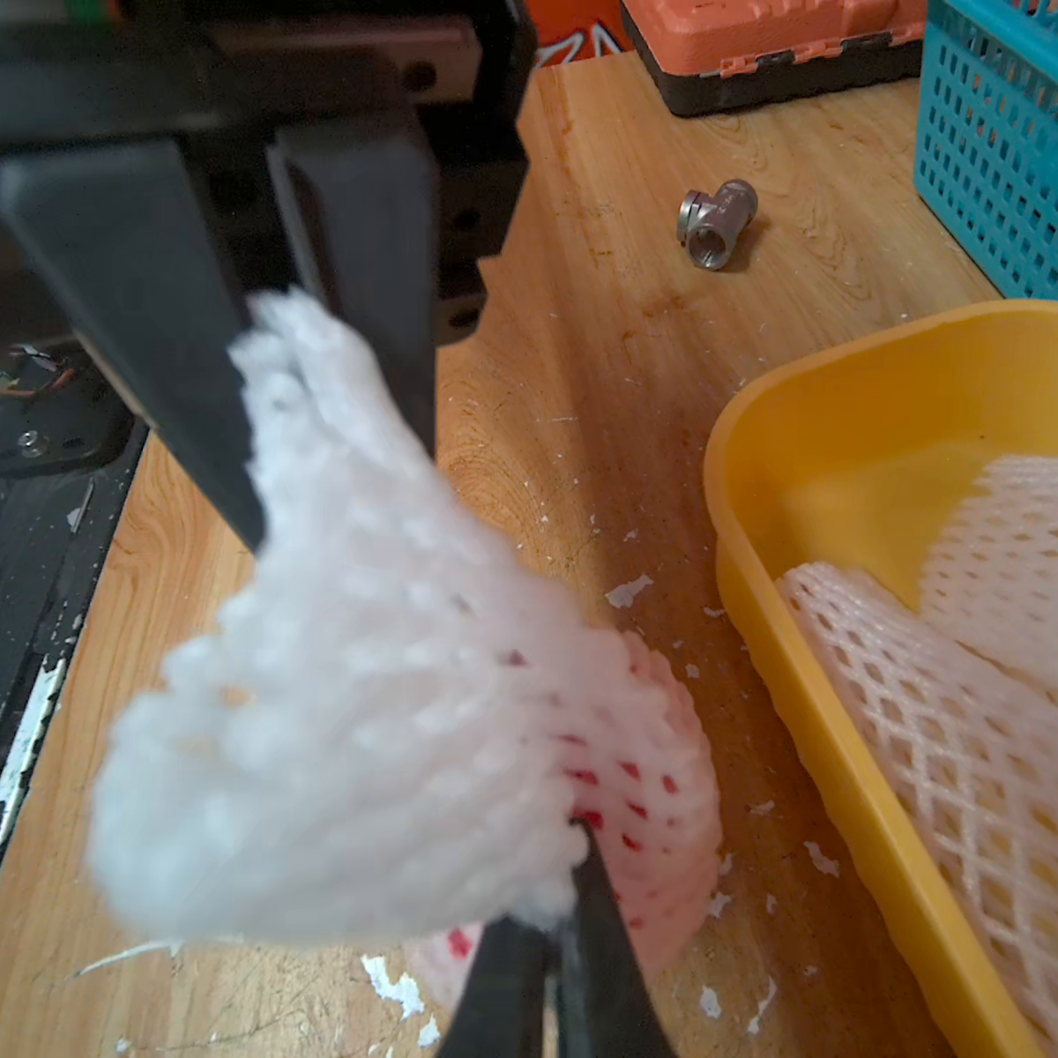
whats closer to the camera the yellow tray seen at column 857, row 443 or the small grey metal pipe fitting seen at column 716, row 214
The yellow tray

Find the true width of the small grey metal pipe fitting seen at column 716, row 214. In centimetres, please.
3.7cm

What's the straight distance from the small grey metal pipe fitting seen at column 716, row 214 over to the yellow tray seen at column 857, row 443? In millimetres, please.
161mm

